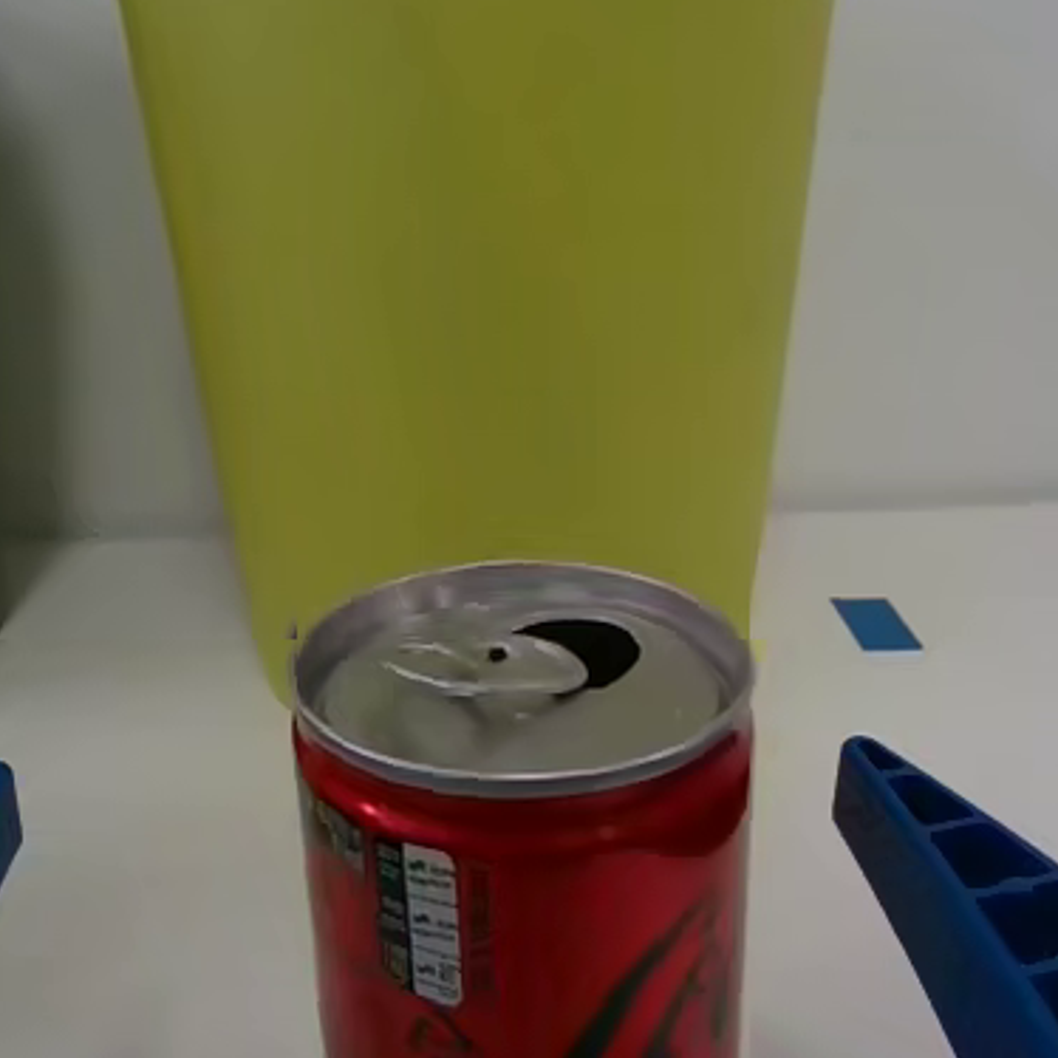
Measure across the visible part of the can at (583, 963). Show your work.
Actual span: about 4.7 cm
Opposite edges: (318, 963), (742, 963)
Apparent span = 742 - 318 = 424 px
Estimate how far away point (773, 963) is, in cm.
22.0
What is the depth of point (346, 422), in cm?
26.8
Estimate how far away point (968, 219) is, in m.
0.41
